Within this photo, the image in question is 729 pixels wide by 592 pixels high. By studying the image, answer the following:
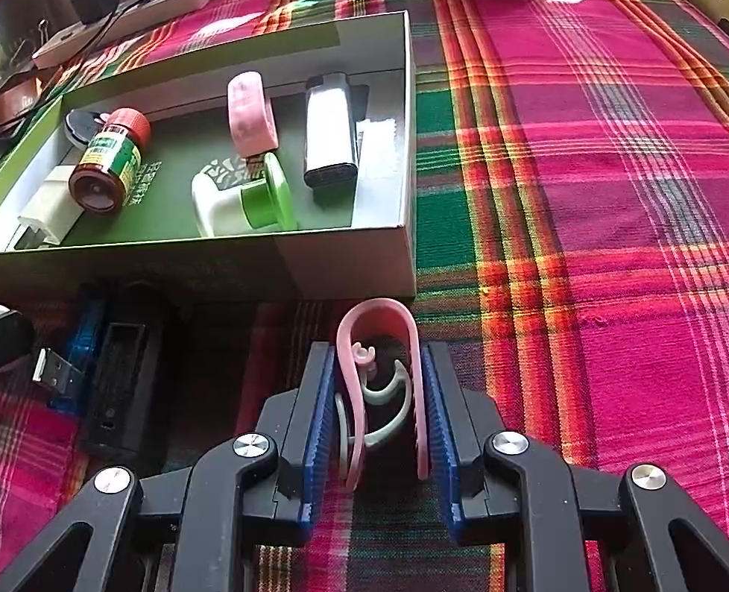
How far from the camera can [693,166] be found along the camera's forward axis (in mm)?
156

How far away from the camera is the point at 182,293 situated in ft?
0.524

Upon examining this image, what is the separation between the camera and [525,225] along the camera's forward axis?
0.158 m

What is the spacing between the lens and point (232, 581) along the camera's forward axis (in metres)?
0.053

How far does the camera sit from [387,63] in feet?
0.730

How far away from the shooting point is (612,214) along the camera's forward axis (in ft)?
0.501

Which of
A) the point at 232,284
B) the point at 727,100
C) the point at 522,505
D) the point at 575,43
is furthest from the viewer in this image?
the point at 575,43

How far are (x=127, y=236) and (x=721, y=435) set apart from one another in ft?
0.805

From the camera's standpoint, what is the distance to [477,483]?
76 mm

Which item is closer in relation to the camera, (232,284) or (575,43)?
(232,284)

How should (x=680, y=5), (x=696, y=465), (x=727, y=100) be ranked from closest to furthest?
(x=696, y=465)
(x=727, y=100)
(x=680, y=5)

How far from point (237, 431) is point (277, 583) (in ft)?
0.162

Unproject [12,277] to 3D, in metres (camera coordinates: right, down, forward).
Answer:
(-0.167, -0.003, 0.171)

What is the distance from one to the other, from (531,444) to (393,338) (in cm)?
5.5

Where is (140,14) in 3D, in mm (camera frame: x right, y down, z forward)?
(-249, -297, 386)

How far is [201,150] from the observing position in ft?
0.723

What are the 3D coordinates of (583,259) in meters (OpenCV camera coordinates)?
(0.075, -0.011, 0.145)

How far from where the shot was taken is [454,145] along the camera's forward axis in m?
0.189

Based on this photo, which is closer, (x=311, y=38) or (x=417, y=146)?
(x=417, y=146)

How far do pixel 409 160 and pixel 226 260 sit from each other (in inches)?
2.59

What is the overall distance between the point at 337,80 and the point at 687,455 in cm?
22.0

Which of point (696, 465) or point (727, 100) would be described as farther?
point (727, 100)

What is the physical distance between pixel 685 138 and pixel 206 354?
8.85 inches
